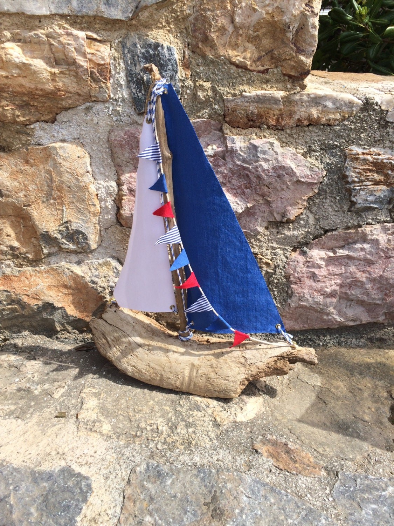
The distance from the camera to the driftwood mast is 71.1 cm.
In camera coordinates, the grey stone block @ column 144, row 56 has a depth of 74.1 cm.
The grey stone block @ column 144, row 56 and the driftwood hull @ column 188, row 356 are 37.3 cm apart.
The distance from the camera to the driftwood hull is 73.0 cm.
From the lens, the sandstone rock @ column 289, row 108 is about 76.3 cm away.
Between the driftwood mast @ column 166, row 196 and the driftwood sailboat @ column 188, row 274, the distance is 10.1 cm.
